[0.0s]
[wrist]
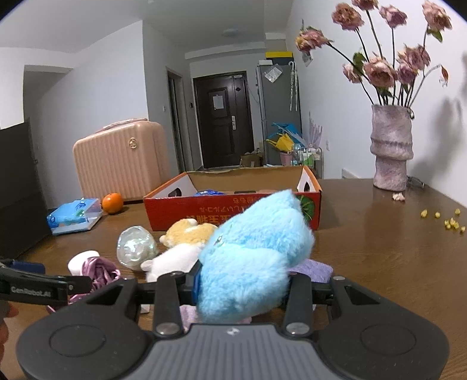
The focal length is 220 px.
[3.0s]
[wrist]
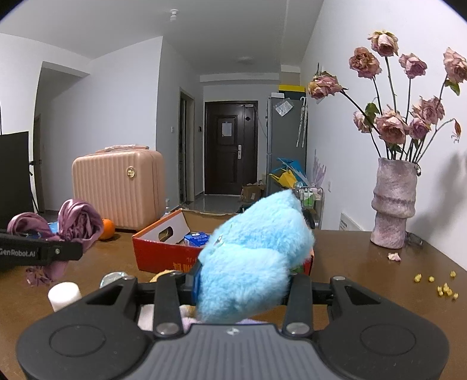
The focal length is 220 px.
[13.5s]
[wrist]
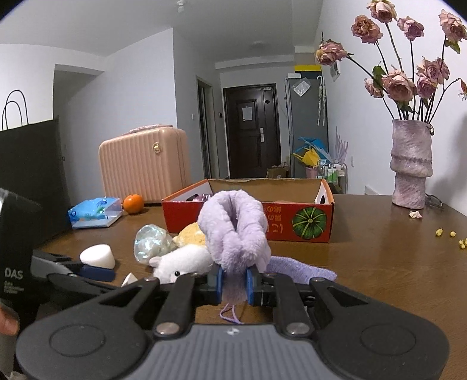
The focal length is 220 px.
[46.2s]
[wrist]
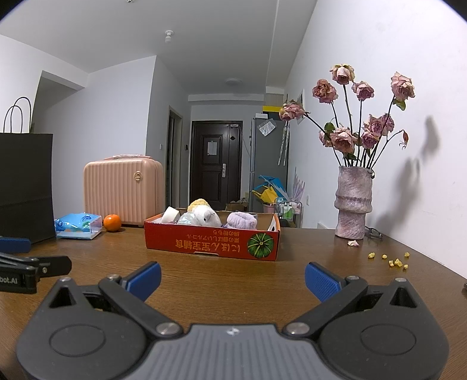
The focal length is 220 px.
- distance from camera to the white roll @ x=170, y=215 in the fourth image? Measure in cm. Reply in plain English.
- It's roughly 57 cm from the lens.
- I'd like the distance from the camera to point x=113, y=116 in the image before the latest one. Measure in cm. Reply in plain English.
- 304 cm.
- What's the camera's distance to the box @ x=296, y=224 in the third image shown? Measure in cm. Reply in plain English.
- Depth: 36 cm.
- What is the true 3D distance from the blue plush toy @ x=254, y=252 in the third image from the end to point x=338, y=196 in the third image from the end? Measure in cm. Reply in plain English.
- 171 cm or so.
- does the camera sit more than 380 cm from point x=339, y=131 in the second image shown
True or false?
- false
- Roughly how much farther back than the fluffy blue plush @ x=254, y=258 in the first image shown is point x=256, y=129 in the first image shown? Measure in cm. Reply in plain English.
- Looks like 471 cm.
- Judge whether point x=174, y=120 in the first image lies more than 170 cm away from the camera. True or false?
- true
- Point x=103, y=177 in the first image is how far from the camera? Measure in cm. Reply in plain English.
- 61 cm.
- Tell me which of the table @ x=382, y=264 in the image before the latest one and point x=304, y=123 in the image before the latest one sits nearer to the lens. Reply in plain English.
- The table @ x=382, y=264 in the image before the latest one is in front.
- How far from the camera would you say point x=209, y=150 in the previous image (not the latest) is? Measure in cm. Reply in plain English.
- Around 416 cm.
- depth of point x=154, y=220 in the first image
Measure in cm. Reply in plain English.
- About 42 cm from the camera.
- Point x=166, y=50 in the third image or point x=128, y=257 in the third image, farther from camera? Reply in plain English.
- Point x=166, y=50 in the third image is further away.
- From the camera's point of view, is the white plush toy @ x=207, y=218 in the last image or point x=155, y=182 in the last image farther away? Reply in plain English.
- Point x=155, y=182 in the last image, by depth.
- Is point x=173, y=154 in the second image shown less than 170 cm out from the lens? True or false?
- false
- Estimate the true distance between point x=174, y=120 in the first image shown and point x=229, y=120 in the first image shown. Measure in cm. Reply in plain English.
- That's roughly 145 cm.
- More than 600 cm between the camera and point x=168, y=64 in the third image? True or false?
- false
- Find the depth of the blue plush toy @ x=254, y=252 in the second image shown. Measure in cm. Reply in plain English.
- Close to 10 cm.
